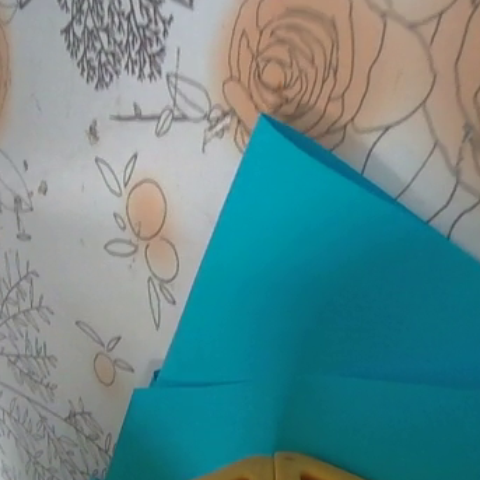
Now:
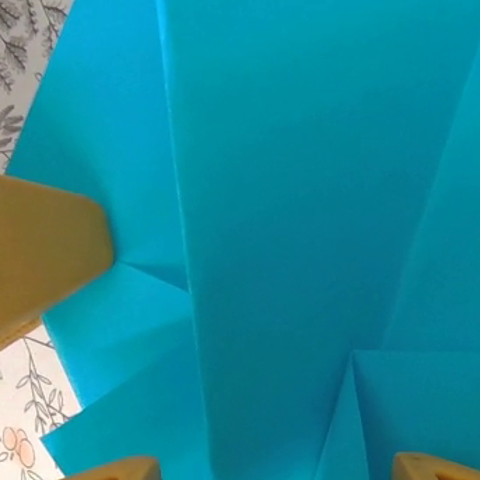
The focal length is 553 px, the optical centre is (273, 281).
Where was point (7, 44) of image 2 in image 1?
out of view
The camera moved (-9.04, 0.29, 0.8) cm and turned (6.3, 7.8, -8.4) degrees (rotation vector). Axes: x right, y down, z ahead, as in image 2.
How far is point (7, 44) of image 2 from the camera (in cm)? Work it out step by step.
Match in image 1: out of view, so can't triangulate
Depth by eye ≈ 19.1 cm
